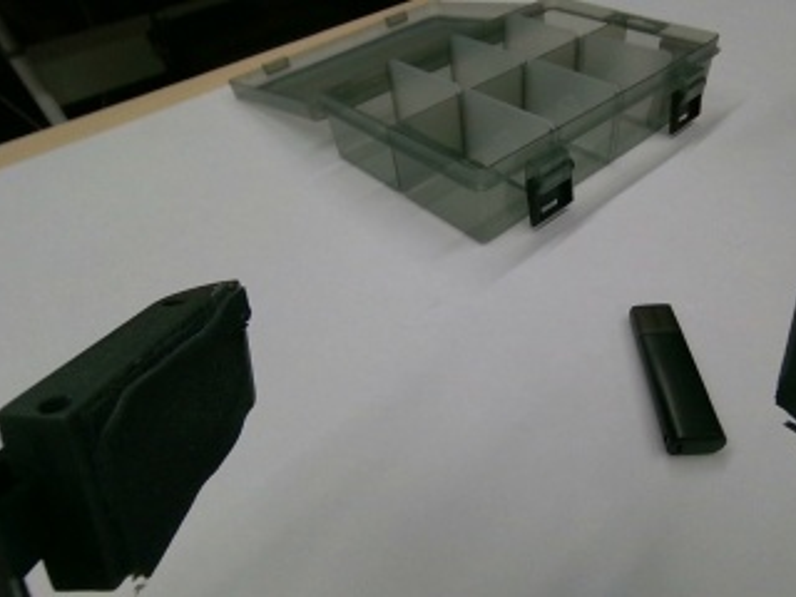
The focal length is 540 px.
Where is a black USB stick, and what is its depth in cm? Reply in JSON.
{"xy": [692, 429], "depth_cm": 16.9}
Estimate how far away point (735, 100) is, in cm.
34.2
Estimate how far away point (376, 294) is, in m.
0.24
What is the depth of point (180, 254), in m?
0.27
